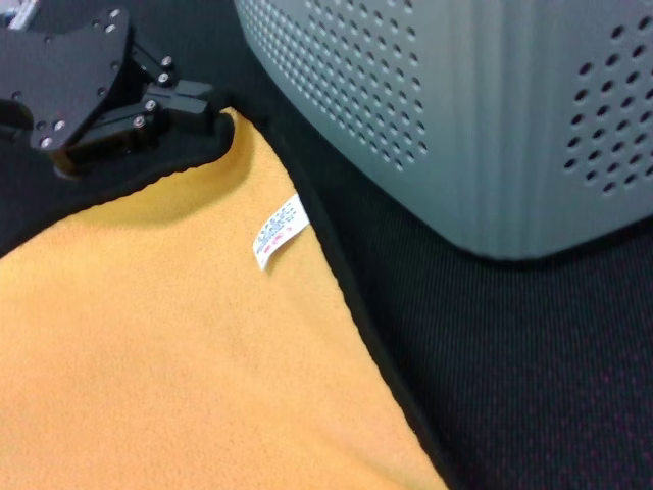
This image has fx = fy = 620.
The spot at pixel column 468, row 467 sits 22.3 centimeters from the camera.
Of the spot at pixel column 515, row 280 and the spot at pixel column 106, row 179, the lower depth value goes to the spot at pixel column 515, row 280.
The camera depth at the spot at pixel column 323, row 425 is 24.8 centimeters.
The actual distance between the spot at pixel column 106, row 179 and the spot at pixel column 464, row 25 is close to 26.3 centimeters.
Of the spot at pixel column 220, row 84 and the spot at pixel column 464, row 25, the more distant from the viewpoint is the spot at pixel column 220, row 84.
In this image, the depth of the spot at pixel column 635, row 185 is roughly 26.7 centimeters.
The segment joining the spot at pixel column 635, row 185 and the spot at pixel column 323, row 425 has a length of 16.6 centimeters.
The real-world distance between the spot at pixel column 515, row 280 and the spot at pixel column 468, row 467 is approximately 9.4 centimeters.
